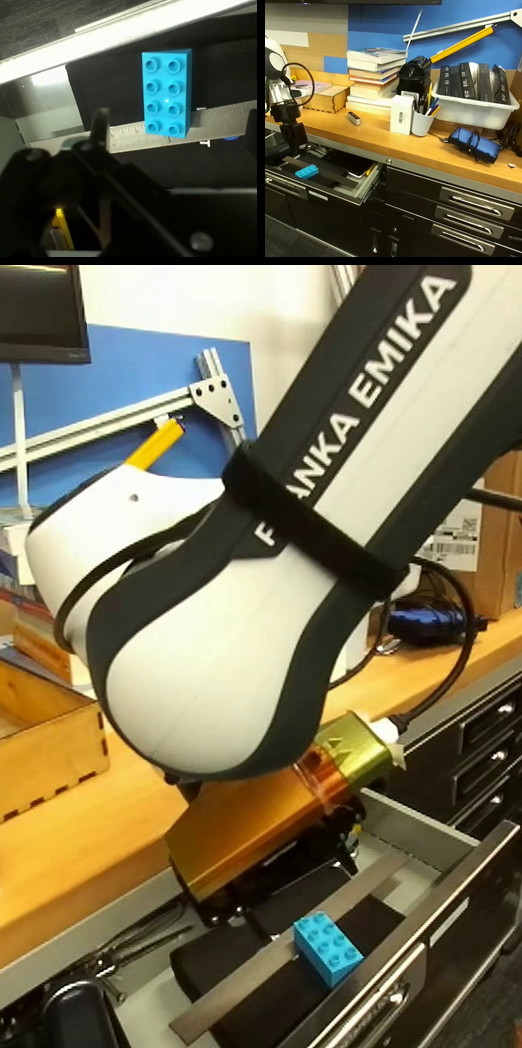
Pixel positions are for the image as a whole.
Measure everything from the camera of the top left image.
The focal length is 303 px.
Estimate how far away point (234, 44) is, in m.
0.24
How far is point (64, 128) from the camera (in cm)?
33.9
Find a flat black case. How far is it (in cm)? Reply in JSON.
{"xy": [256, 58], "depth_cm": 23.5}
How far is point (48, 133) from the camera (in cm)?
34.9
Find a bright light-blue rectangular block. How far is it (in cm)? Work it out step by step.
Position in the image: (164, 94)
Edges: (167, 50), (167, 136)
Size in pixels = 136 - 50 = 86 px
Physical size ≈ 6.6 cm
Distance = focal length × physical size / size in pixels = 303 × 6.6 / 86 = 23.3 cm
